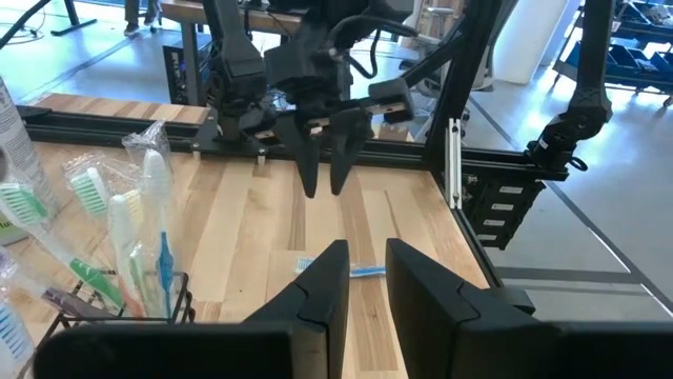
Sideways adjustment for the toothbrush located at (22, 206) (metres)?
0.194 to the left
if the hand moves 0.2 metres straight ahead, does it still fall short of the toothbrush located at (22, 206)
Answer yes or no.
no
